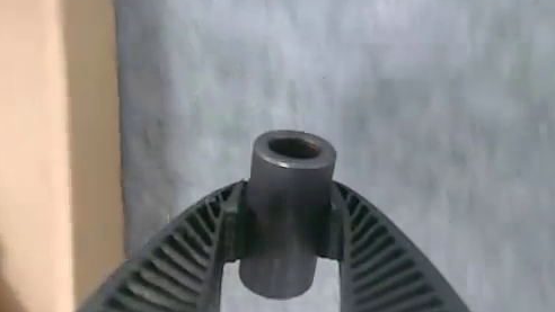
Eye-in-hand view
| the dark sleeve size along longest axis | 4.0 centimetres. |
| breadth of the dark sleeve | 1.8 centimetres. |
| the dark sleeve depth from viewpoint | 11.4 centimetres. |
